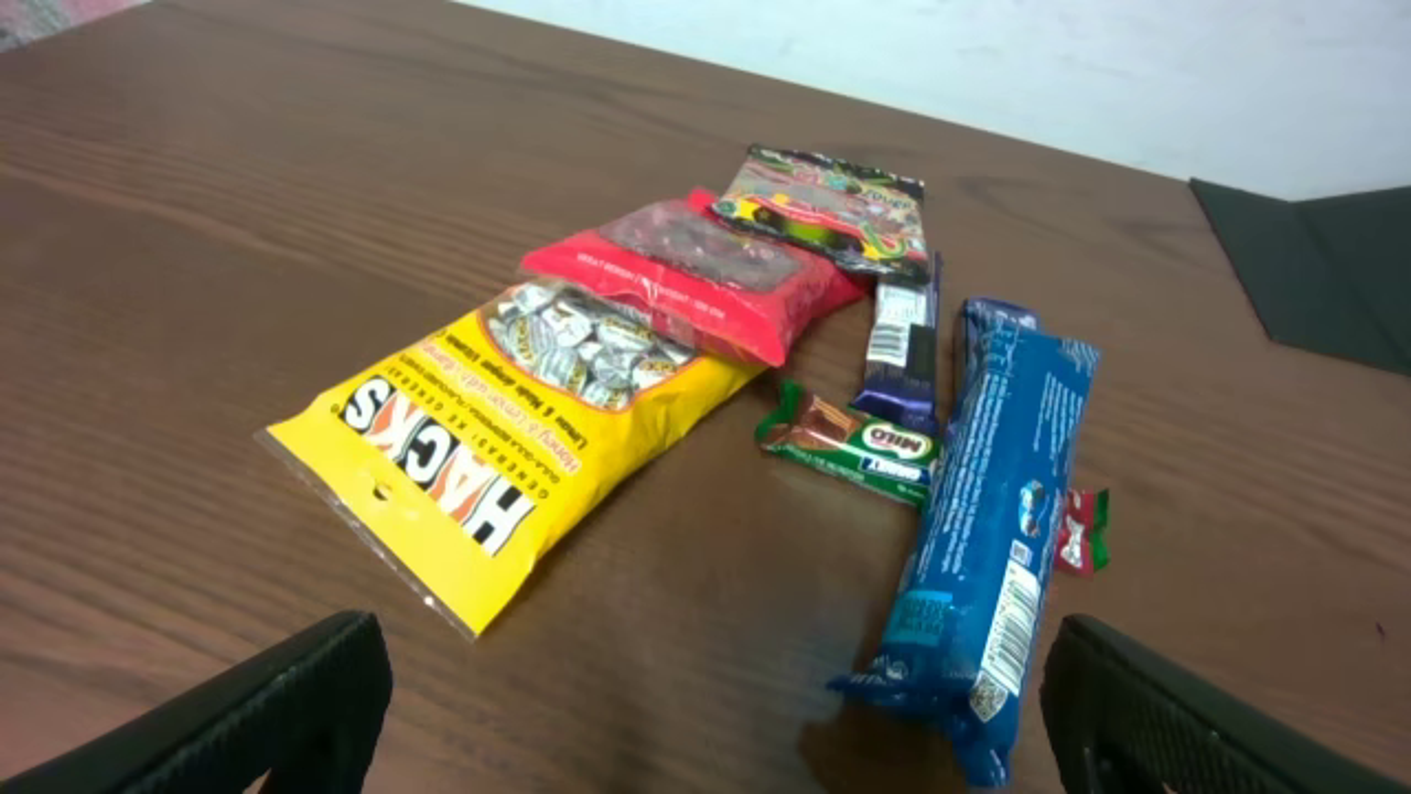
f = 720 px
Which side of the image is free of the long shiny blue pack at (949, 671), left or right? Format: JSON
Answer:
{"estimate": "left"}
If the left half of the photo were blacked out, could you still see the crinkled red packet at (1081, 559)? Format: JSON
Answer:
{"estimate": "yes"}
To drag the yellow bag at (481, 437) toward the centre of the photo, which way should it be pulled, right or left? Format: JSON
Answer:
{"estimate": "right"}
If a laser pointer's dot moved from the crinkled red packet at (1081, 559) to the small green Milo bar at (821, 433) on a screen displaying this picture, would it travel right or left? Format: JSON
Answer:
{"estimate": "left"}
